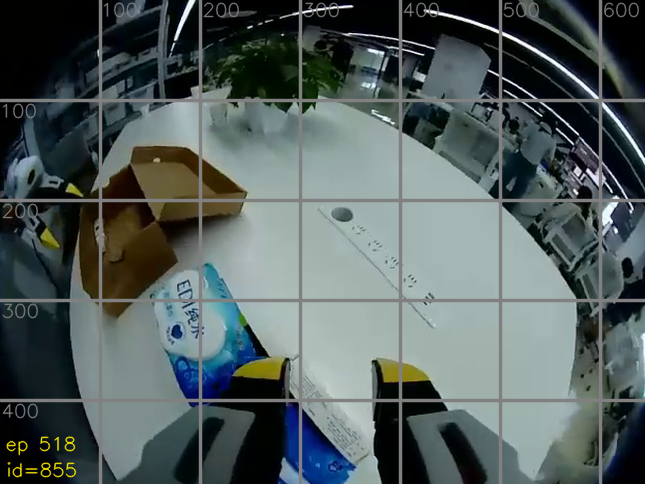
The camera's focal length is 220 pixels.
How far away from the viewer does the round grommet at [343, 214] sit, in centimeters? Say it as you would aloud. Forty-one centimetres.
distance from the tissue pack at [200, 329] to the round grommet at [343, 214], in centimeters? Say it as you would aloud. Thirty-one centimetres.
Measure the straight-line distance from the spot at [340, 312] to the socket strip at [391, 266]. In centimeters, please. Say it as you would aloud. Twelve centimetres.
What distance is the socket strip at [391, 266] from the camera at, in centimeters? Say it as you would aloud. Thirty-four centimetres.
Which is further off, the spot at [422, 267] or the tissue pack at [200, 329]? The spot at [422, 267].
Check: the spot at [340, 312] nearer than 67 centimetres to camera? Yes.
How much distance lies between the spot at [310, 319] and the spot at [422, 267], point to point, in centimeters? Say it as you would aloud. Twenty-one centimetres.
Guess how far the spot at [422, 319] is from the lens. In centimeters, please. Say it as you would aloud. Twenty-eight centimetres.
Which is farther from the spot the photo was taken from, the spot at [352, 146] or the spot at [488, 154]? The spot at [488, 154].
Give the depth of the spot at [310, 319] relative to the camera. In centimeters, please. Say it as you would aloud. Twenty-seven centimetres.
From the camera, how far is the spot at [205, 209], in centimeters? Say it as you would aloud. Thirty centimetres.
